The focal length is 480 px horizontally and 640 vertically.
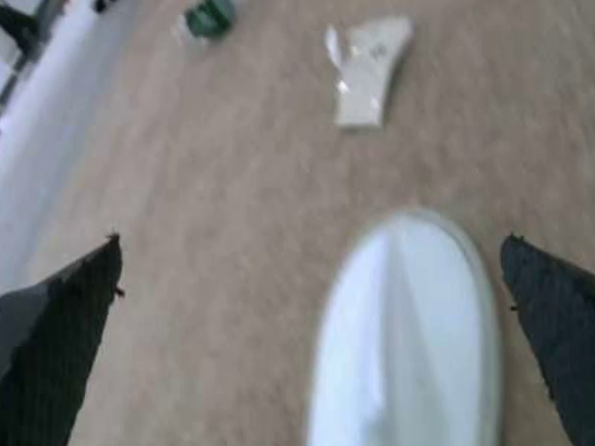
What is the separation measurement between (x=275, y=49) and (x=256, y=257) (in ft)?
0.75

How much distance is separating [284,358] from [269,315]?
0.04 meters

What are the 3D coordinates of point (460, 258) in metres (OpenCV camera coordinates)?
(0.081, 0.013, 0.238)

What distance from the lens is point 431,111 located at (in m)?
0.33

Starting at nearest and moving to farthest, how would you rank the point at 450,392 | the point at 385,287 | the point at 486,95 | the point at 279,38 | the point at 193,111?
the point at 450,392
the point at 385,287
the point at 486,95
the point at 279,38
the point at 193,111

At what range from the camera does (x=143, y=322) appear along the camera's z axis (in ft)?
1.57

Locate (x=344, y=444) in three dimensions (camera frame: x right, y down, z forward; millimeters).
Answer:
(22, 80, 223)

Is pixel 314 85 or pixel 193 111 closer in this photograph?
pixel 314 85

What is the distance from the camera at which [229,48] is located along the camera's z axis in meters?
0.66

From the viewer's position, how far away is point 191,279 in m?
0.45

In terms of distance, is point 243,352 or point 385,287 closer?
point 385,287

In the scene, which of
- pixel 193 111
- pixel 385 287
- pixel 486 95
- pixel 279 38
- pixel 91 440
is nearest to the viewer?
pixel 385 287

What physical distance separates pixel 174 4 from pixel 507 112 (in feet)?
2.96

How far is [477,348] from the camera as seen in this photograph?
21.6 centimetres

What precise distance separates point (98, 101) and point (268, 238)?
912 millimetres

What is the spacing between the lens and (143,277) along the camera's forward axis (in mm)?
525

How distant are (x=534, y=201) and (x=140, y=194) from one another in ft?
1.74

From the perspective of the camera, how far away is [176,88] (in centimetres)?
75.1

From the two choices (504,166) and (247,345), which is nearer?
(504,166)

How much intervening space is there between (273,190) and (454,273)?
214mm

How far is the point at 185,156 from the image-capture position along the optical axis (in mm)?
595

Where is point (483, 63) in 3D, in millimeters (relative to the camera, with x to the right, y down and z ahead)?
(119, -76, 313)

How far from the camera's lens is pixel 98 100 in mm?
1152
